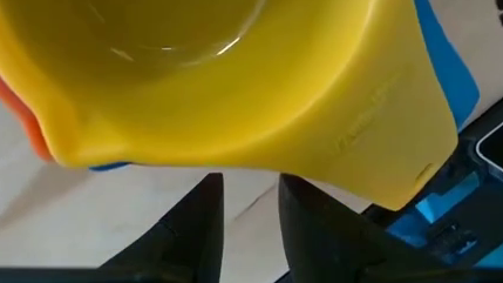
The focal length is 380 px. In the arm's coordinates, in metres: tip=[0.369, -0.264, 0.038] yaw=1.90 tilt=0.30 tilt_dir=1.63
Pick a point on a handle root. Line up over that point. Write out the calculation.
Handle root: pixel (359, 163)
Spot straight below the gripper: (215, 129)
Gap right in the picture ≈ 0.020 m
Gap up in the picture ≈ 0.015 m (measured in the arm's xy plane; from this camera angle, the point appears below the landing spot)
Picture right, in the arm's axes = (cos(yaw), sin(yaw)) = (cos(1.90), sin(1.90)) = (-0.323, 0.946)
Picture up, in the arm's axes = (-sin(yaw), cos(yaw)) = (-0.946, -0.323)
Move = gap right * picture right + gap up * picture up = 0.020 * (-0.323, 0.946) + 0.015 * (-0.946, -0.323) = (-0.021, 0.014) m
Target = tip + move = (0.369, -0.264) + (-0.021, 0.014) = (0.348, -0.250) m
Distance to move = sqrt((-0.021)^2 + 0.014^2) = 0.025 m
Lined up to begin with (within 0.02 m)? 0.025 >= 0.02, so no
